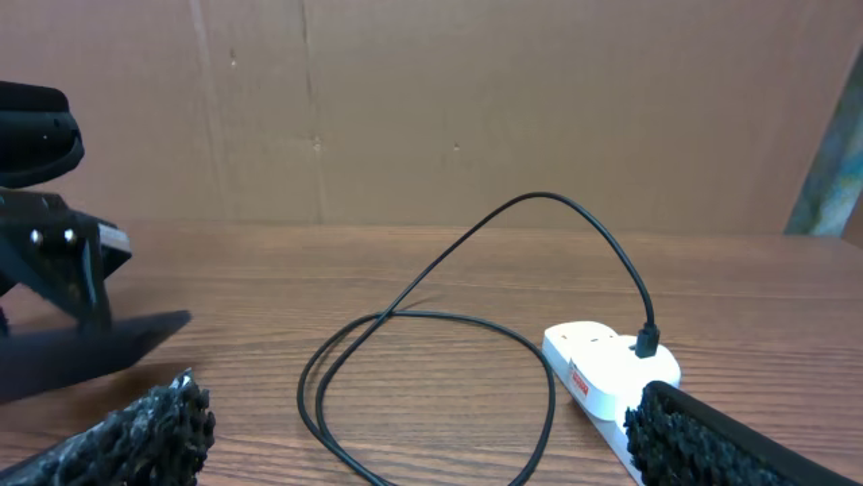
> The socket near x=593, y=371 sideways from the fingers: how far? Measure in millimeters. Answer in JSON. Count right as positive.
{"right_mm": 111}
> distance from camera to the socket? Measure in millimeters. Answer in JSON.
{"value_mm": 293}
